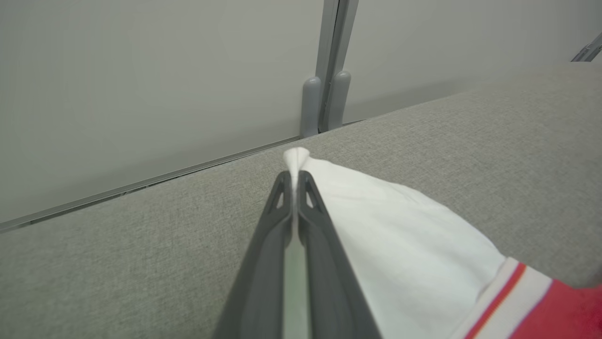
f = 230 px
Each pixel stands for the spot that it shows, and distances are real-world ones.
Q: How far is pixel (172, 59) located from pixel (487, 181)? Round it.
A: Straight line: 37 cm.
Q: How far is pixel (186, 33) located from pixel (484, 146)? Round it.
A: Straight line: 36 cm.
Q: How far is pixel (190, 26) located from pixel (225, 249)? Round it.
A: Straight line: 28 cm.
Q: Judging by depth only, is pixel (186, 33) nearer to the viewer than pixel (225, 249)? (Y/N)
A: N
